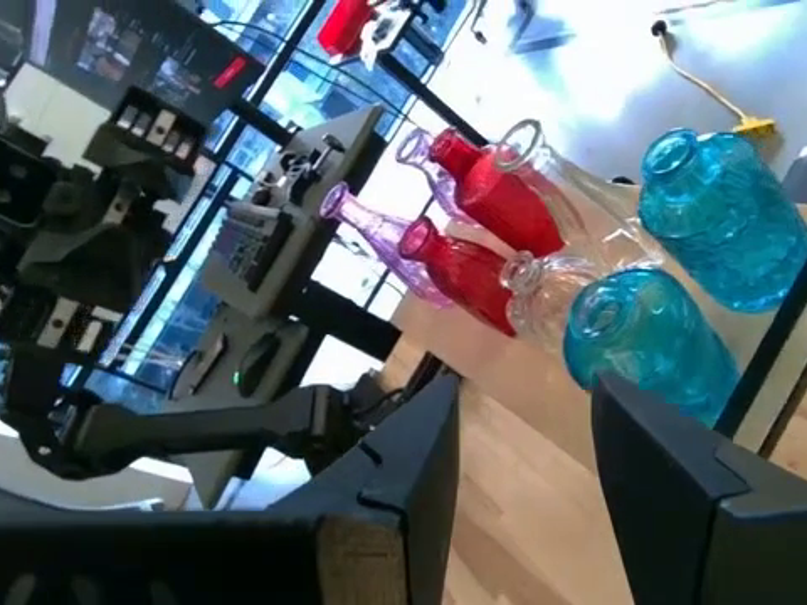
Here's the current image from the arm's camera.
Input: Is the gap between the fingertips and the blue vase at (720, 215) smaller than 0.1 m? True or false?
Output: False.
